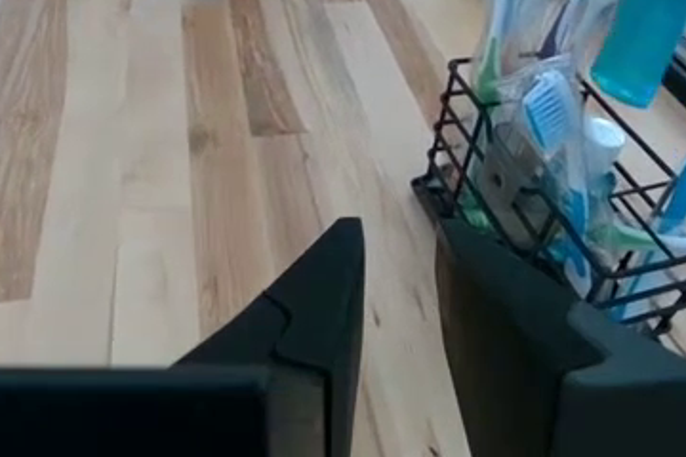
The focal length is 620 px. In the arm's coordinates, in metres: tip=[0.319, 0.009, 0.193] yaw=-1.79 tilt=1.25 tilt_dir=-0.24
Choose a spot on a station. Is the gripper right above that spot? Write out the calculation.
Station: pixel (551, 221)
Going straight down, the gripper lands: below the picture
Error right in the picture: about 0.093 m
Error up in the picture: about 0.119 m
Picture right, in the arm's axes = (cos(yaw), sin(yaw)) = (cos(-1.79), sin(-1.79)) = (-0.217, -0.976)
Picture up, in the arm's axes = (-sin(yaw), cos(yaw)) = (0.976, -0.217)
Move = error right * picture right + error up * picture up = 0.093 * (-0.217, -0.976) + 0.119 * (0.976, -0.217) = (0.096, -0.117) m
New position = tip + move = (0.319, 0.009) + (0.096, -0.117) = (0.415, -0.108) m
Length of the move = sqrt(0.096^2 + (-0.117)^2) = 0.151 m
Lined up (within 0.02 m)? 0.151 >= 0.02, so no
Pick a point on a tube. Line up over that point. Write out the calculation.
Tube: pixel (645, 29)
Going straight down, the gripper lands: below the picture
Error right in the picture: about 0.112 m
Error up in the picture: about 0.145 m
Picture right, in the arm's axes = (cos(yaw), sin(yaw)) = (cos(-1.79), sin(-1.79)) = (-0.217, -0.976)
Picture up, in the arm's axes = (-sin(yaw), cos(yaw)) = (0.976, -0.217)
Move = error right * picture right + error up * picture up = 0.112 * (-0.217, -0.976) + 0.145 * (0.976, -0.217) = (0.117, -0.141) m
New position = tip + move = (0.319, 0.009) + (0.117, -0.141) = (0.436, -0.132) m
Length of the move = sqrt(0.117^2 + (-0.141)^2) = 0.183 m
Lined up to begin with (within 0.02 m)? 0.183 >= 0.02, so no
